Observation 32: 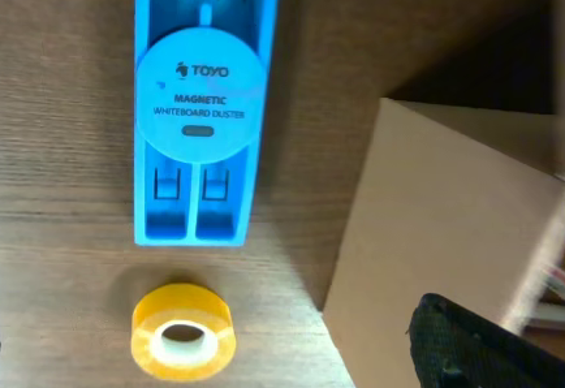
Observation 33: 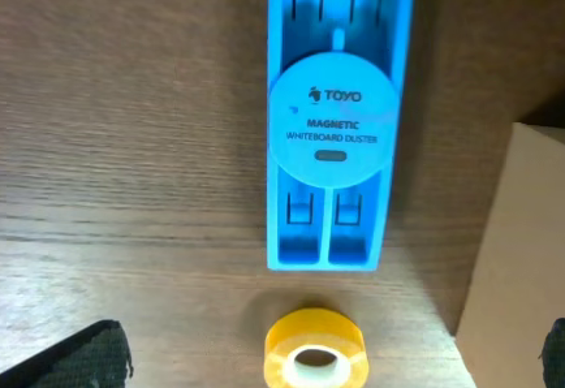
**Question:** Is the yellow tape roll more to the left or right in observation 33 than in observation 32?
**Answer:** right

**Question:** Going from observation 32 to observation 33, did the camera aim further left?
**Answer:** yes

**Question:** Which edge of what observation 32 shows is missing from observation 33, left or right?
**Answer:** right

